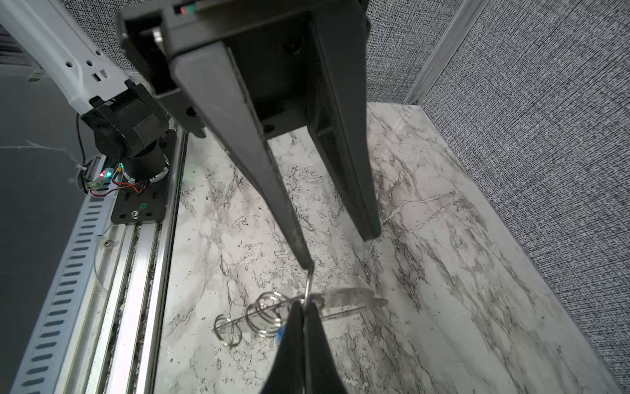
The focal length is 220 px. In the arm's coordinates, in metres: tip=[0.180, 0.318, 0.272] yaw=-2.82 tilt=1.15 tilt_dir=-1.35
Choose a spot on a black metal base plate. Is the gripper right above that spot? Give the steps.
Black metal base plate: pixel (149, 203)
Spot straight below the gripper: (259, 356)
Error right in the picture ≈ -0.205 m
Error up in the picture ≈ 0.194 m
Picture right, in the arm's axes = (cos(yaw), sin(yaw)) = (cos(-2.82), sin(-2.82)) = (-0.949, -0.316)
Picture up, in the arm's axes = (-sin(yaw), cos(yaw)) = (0.316, -0.949)
Move = error right × picture right + error up × picture up = -0.205 × (-0.949, -0.316) + 0.194 × (0.316, -0.949) = (0.256, -0.119) m
Target = tip + move = (0.180, 0.318) + (0.256, -0.119) = (0.436, 0.199) m
Distance to move = √(0.256² + (-0.119)²) = 0.282 m
Lined up (within 0.02 m)? 0.282 ≥ 0.02, so no
